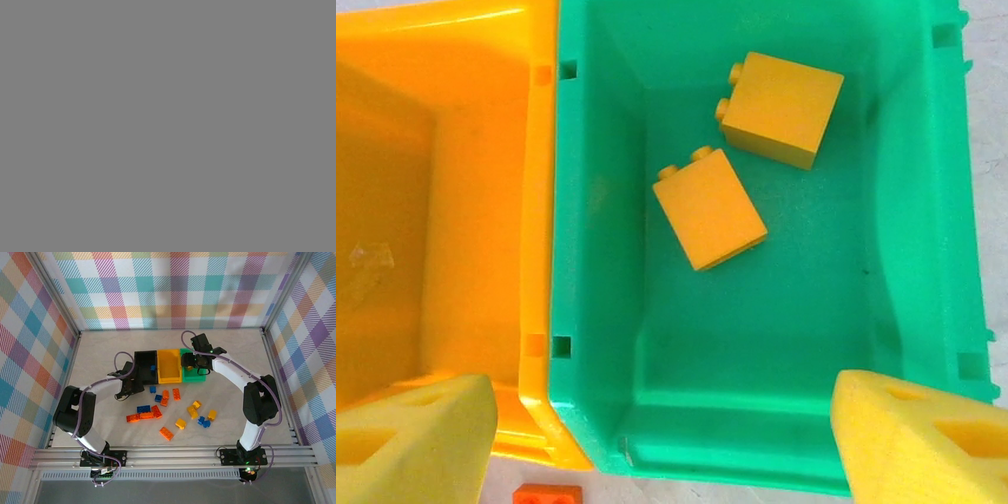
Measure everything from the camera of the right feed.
**Question:** Is the green bin at column 596, row 292 left or right of the gripper, and by how much in cm?
**Answer:** left by 2.2

**Question:** Along the approach vector, what's the offset from the TCP to the green bin at column 596, row 292 in cm? Digits only.
**Answer:** 6.3

